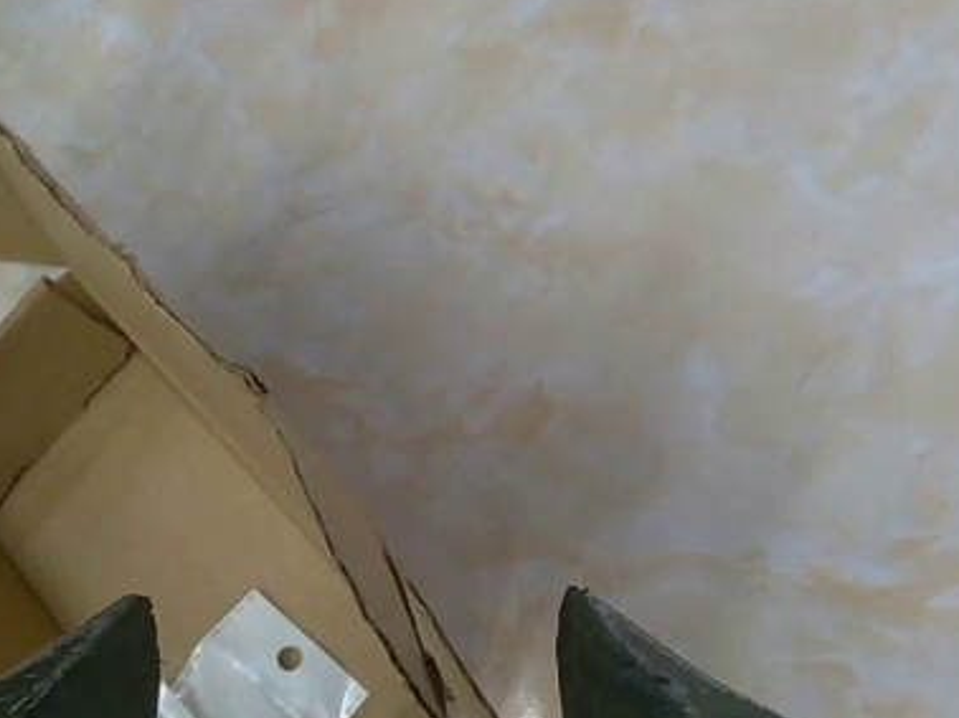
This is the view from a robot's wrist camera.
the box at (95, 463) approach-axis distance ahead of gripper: 154 millimeters
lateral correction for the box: Left by 100 millimeters
